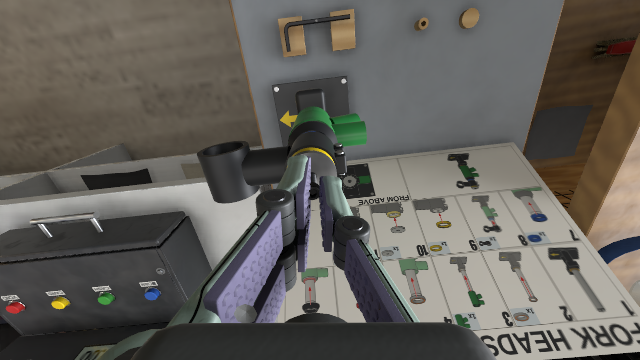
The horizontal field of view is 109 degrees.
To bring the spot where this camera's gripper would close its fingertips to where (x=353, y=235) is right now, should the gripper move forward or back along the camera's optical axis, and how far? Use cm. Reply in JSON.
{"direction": "back", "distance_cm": 4.2}

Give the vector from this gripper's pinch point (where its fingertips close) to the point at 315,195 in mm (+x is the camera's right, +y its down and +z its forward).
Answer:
(0, -3, 11)

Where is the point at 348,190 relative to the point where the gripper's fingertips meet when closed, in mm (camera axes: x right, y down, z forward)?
(51, 5, 254)

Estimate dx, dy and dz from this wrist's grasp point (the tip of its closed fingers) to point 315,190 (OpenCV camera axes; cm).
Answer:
(0.0, -0.6, 1.2)

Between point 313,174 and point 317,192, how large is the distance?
2.3 cm

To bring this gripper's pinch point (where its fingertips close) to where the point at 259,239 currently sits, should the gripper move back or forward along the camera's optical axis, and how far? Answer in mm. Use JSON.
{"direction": "back", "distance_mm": 63}

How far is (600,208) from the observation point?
34.0 cm

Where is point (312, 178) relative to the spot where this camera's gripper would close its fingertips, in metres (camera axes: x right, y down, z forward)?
(-0.002, -0.014, 0.022)

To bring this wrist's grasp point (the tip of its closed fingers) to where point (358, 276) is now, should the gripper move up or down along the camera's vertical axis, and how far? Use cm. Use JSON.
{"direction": "down", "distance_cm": 2.0}

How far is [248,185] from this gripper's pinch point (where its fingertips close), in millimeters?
79

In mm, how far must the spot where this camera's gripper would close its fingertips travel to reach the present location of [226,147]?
113

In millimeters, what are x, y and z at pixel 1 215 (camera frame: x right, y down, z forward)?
(-657, 73, 475)

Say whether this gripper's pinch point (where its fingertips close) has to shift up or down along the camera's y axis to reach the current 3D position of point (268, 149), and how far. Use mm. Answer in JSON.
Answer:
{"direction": "up", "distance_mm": 37}

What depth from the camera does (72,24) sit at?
975 mm

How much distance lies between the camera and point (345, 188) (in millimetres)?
389

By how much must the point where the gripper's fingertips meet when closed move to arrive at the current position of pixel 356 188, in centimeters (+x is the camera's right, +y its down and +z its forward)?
(6.4, 0.2, 25.5)

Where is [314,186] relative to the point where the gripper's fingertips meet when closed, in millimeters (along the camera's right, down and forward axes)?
(0, -9, 7)

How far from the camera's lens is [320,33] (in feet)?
1.122
